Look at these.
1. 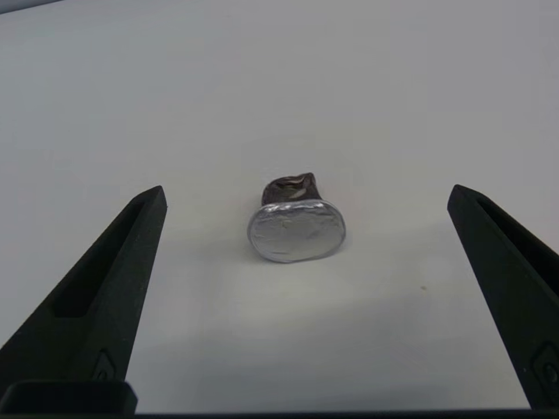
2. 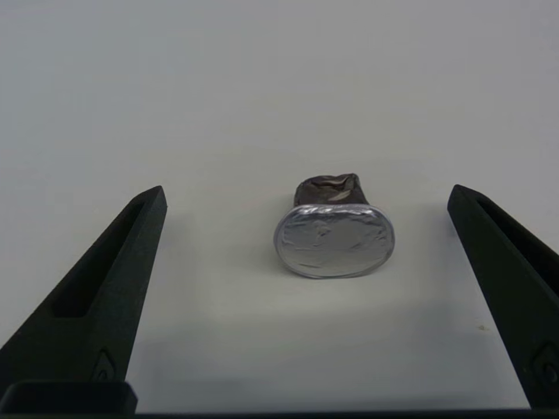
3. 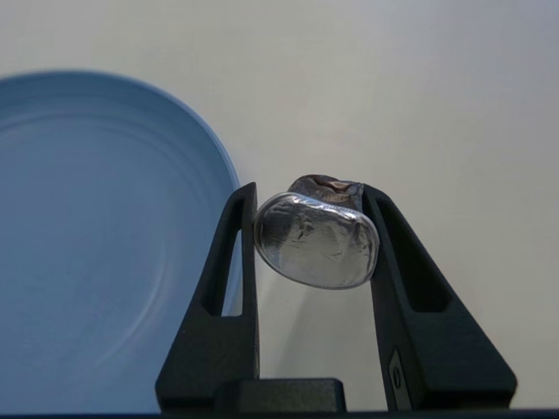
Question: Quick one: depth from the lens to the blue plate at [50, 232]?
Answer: 186 mm

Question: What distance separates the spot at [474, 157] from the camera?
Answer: 210 mm

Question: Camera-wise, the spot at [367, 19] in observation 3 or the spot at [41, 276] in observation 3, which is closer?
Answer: the spot at [41, 276] in observation 3

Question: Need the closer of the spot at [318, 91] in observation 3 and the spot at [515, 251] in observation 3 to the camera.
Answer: the spot at [515, 251] in observation 3

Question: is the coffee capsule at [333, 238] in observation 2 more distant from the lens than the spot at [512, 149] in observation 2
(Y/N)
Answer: N

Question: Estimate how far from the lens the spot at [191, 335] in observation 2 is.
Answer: 130 mm

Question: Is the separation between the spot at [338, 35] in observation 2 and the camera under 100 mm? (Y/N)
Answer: N

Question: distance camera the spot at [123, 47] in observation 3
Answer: 258 mm

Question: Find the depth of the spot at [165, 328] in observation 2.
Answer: 131 mm

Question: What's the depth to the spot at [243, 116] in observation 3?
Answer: 227 mm

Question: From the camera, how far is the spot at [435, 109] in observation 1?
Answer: 177 mm

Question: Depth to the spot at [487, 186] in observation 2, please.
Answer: 141 mm

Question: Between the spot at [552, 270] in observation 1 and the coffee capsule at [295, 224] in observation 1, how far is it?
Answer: 79 mm

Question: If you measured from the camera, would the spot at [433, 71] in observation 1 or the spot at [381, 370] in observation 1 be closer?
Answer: the spot at [381, 370] in observation 1

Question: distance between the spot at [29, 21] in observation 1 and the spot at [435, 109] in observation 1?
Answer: 232 mm

